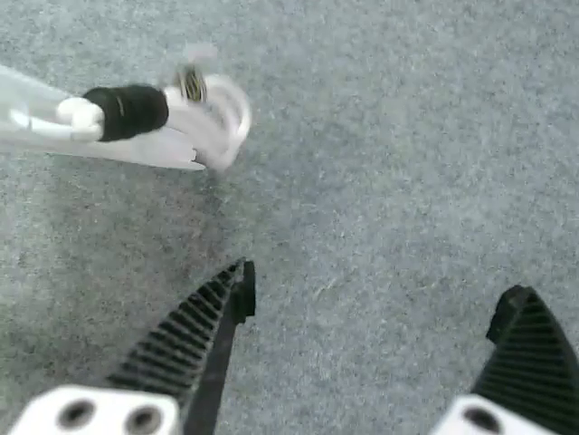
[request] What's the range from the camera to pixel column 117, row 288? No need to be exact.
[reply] Measured from the camera, pixel column 117, row 288 is 11 in away.
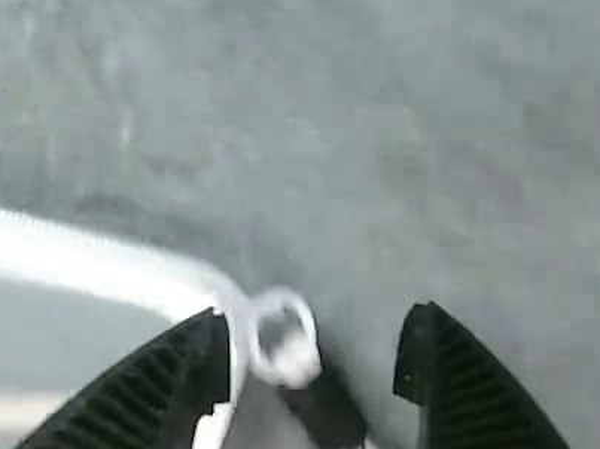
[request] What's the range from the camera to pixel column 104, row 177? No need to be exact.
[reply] Measured from the camera, pixel column 104, row 177 is 7 in away.
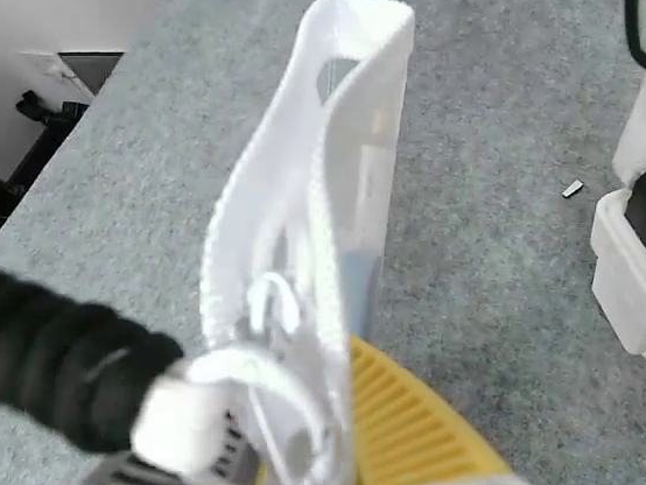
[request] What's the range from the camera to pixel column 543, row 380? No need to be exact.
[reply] Measured from the camera, pixel column 543, row 380 is 11 in away.
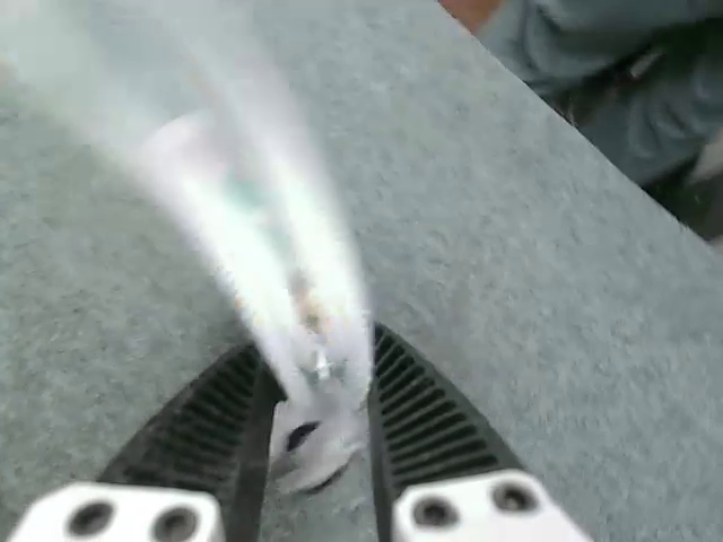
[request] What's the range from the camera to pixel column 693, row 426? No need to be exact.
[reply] Measured from the camera, pixel column 693, row 426 is 15 in away.
